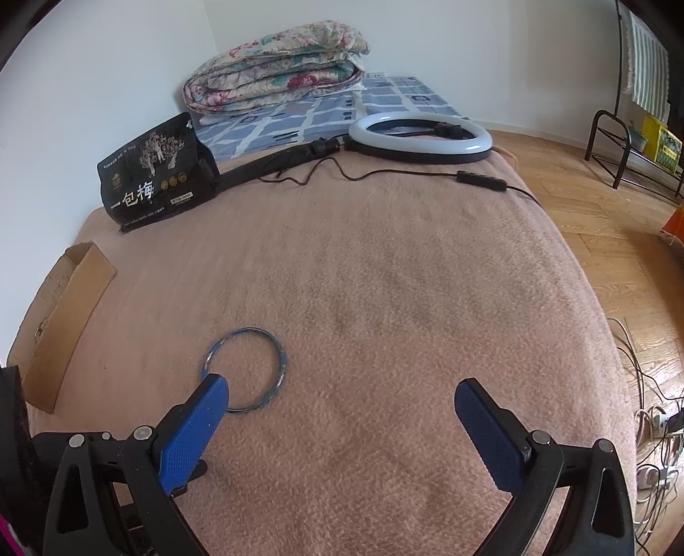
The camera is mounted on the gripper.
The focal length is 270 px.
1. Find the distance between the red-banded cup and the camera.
There isn't a red-banded cup in this view.
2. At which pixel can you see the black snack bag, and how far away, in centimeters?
(158,173), 35.6 centimeters
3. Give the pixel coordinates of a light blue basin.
I can't tell, because I don't see any light blue basin.
